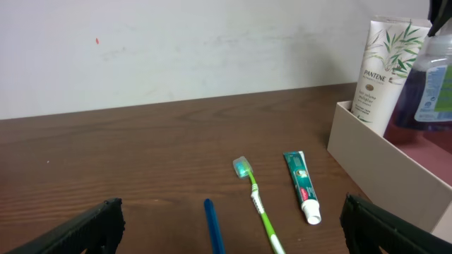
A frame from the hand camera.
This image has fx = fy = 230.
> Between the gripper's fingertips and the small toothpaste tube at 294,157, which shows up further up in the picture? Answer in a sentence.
The small toothpaste tube at 294,157 is further up in the picture.
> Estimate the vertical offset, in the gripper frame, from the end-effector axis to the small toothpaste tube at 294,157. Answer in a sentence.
It's 0.133 meters down in the gripper's frame.
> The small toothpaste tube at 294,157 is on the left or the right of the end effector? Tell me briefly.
Right, judging by the image.
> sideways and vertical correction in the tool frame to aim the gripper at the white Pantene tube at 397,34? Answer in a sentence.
Move the gripper 0.194 meters to the right and 0.054 meters up.
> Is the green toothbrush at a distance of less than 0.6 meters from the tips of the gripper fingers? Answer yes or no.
Yes
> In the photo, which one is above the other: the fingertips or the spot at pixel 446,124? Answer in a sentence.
In the photo, the spot at pixel 446,124 is above the fingertips.
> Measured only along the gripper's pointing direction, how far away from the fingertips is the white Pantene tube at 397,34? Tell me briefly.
0.210 meters forward.
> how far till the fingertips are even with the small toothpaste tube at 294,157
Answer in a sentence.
I'd say 0.238 meters.
